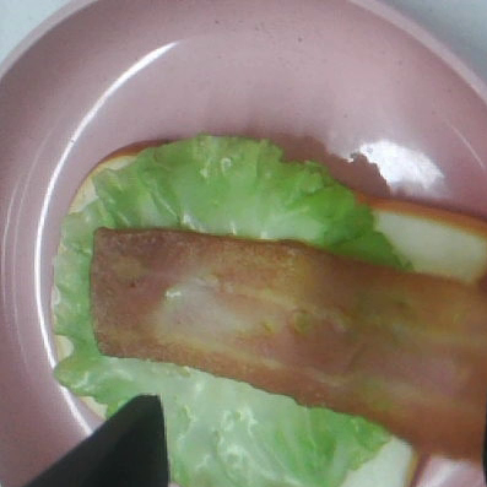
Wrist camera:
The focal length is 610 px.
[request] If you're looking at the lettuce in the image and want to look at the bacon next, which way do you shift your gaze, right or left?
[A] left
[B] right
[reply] [B] right
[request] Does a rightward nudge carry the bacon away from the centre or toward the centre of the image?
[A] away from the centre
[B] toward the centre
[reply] [A] away from the centre
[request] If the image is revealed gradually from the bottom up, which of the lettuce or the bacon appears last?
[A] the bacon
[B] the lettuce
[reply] [A] the bacon
